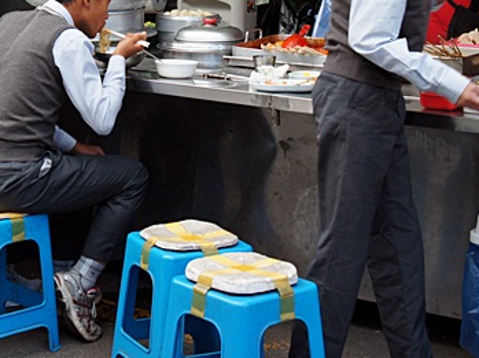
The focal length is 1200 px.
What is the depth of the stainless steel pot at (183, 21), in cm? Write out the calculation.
Edge pixels: (158, 40), (219, 17)
Physical size ≈ 26.5 cm
Size in pixels = √((219 - 158)² + (40 - 17)²) = 65 px
Depth = focal length × physical size / size in pixels = 1200 × 26.5 / 65 = 489.2 cm
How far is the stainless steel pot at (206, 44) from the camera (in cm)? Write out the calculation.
Edge pixels: (160, 45), (232, 48)
Physical size ≈ 27.5 cm
Size in pixels = √((232 - 160)² + (48 - 45)²) = 72 px
Depth = focal length × physical size / size in pixels = 1200 × 27.5 / 72 = 458.3 cm
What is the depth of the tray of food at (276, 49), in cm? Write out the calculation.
Edge pixels: (234, 45), (327, 53)
Physical size ≈ 35.2 cm
Size in pixels = √((327 - 234)² + (53 - 45)²) = 93 px
Depth = focal length × physical size / size in pixels = 1200 × 35.2 / 93 = 454.2 cm
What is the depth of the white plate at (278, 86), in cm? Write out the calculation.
Edge pixels: (249, 86), (313, 86)
Physical size ≈ 21.8 cm
Size in pixels = 313 - 249 = 64 px
Depth = focal length × physical size / size in pixels = 1200 × 21.8 / 64 = 408.8 cm
